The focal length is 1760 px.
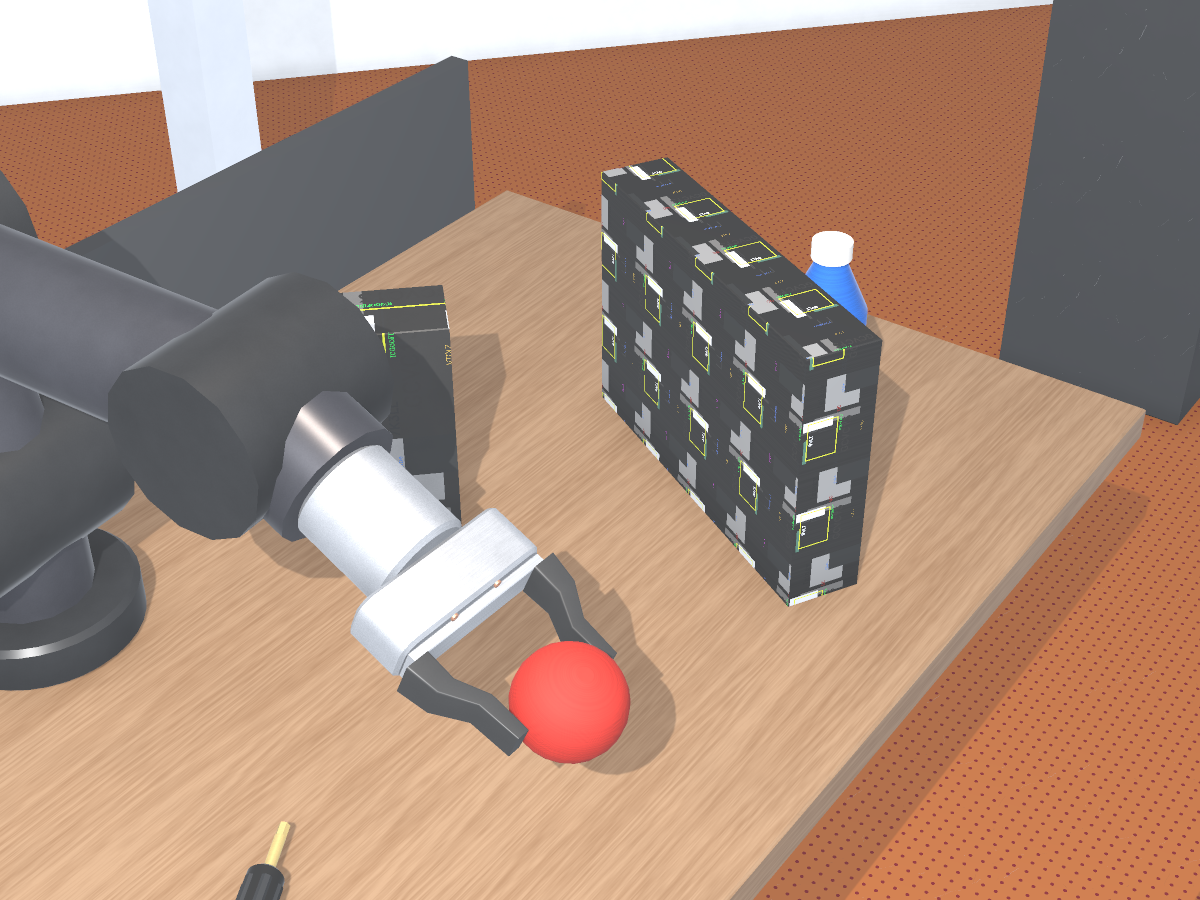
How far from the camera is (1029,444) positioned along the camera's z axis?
54.04 inches

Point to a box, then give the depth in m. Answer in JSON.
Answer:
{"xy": [738, 377], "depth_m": 1.192}

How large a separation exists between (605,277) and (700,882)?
51.5 cm

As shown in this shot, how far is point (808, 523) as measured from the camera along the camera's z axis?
117.8 centimetres

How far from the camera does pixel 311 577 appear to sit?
1.243m

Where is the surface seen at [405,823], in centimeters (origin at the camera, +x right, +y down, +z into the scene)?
(-11.7, 22.4, 105.4)

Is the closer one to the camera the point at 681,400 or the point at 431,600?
the point at 431,600

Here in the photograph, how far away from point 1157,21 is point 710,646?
158.3 cm

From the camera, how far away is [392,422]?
4.017ft

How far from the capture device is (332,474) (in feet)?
3.109

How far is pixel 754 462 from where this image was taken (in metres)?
1.203

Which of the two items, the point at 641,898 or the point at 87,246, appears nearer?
the point at 641,898

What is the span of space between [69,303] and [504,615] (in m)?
0.375

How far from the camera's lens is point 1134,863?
1.992 m

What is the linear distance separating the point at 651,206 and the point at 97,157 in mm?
2468

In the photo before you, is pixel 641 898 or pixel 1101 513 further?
pixel 1101 513

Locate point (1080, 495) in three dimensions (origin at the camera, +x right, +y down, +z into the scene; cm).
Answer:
(36.5, 3.5, 133.8)

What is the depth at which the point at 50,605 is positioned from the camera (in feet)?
3.775
